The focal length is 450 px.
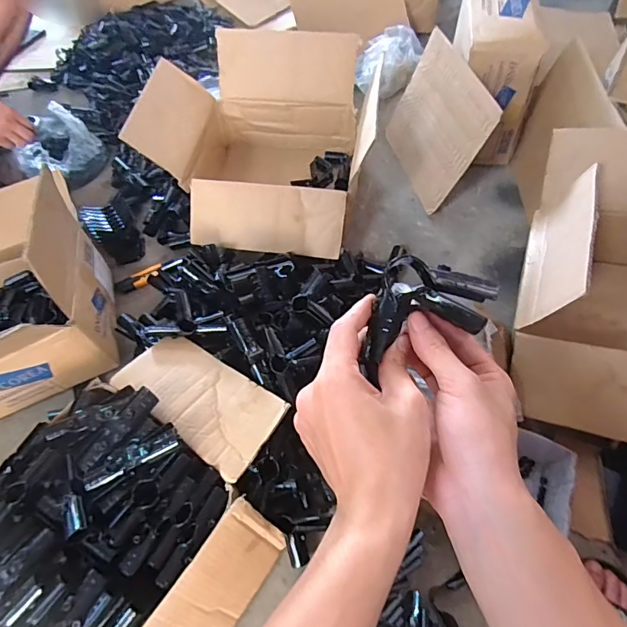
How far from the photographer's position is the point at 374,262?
95.2 centimetres

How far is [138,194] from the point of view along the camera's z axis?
106.7 cm

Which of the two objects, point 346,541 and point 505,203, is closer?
point 346,541

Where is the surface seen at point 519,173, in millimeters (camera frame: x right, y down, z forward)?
(469, -318, 1014)

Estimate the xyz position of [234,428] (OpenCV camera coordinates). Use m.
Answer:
(-0.117, 0.170, 0.660)

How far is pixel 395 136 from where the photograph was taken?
3.691 feet

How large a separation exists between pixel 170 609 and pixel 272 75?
1014mm

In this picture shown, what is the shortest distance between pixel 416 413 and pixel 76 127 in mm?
1167

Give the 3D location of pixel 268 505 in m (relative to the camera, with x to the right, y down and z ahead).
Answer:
(-0.066, 0.277, 0.645)

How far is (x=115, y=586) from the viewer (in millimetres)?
544

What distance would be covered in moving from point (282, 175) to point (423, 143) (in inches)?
14.48

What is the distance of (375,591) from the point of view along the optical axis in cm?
23.7

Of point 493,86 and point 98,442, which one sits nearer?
point 98,442

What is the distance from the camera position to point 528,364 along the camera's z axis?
692 mm

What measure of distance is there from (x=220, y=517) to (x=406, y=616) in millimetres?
289

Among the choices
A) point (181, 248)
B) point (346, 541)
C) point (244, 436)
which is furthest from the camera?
point (181, 248)

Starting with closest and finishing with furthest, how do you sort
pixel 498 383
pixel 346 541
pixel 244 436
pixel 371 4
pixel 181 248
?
1. pixel 346 541
2. pixel 498 383
3. pixel 244 436
4. pixel 181 248
5. pixel 371 4

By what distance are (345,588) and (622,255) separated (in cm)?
84.7

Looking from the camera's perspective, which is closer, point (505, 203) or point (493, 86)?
point (493, 86)

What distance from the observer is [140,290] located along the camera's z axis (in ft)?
3.238

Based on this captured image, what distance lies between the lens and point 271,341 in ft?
2.387

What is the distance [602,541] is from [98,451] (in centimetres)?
74.2

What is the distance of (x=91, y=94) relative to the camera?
1306 millimetres
